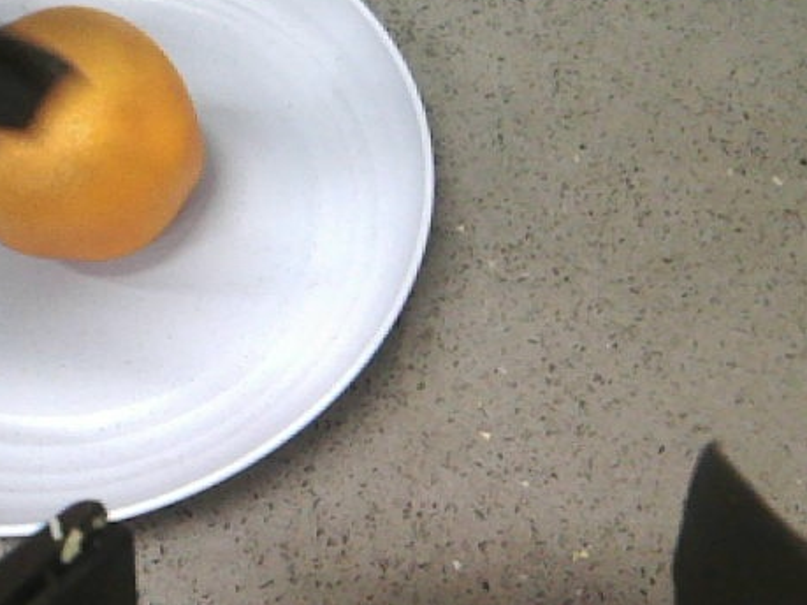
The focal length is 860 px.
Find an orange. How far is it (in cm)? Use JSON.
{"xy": [81, 185], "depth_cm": 23.2}
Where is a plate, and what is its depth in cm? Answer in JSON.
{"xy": [7, 387], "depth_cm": 25.7}
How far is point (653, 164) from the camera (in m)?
0.315
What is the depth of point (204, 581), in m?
0.241
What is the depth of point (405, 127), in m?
0.282
